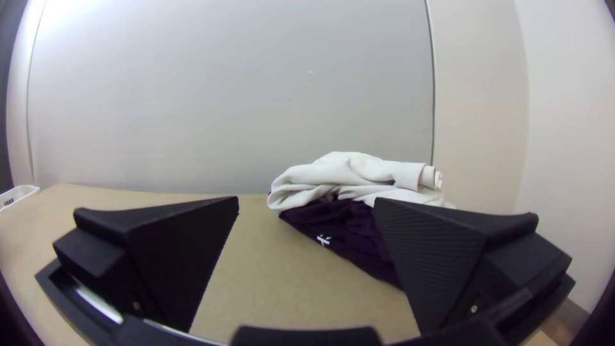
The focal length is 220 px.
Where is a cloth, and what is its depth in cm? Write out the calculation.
Pixel: (353, 175)
Edge pixels: (357, 152), (358, 200)
Size in pixels = sqrt((358 - 357)^2 + (200 - 152)^2) = 48 px
Real size ≈ 7.0 cm
Distance from the camera = focal length * real size / size in pixels = 220 * 7.0 / 48 = 32.1 cm
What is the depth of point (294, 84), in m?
0.590
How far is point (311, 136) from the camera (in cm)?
62.1
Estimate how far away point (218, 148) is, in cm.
57.5
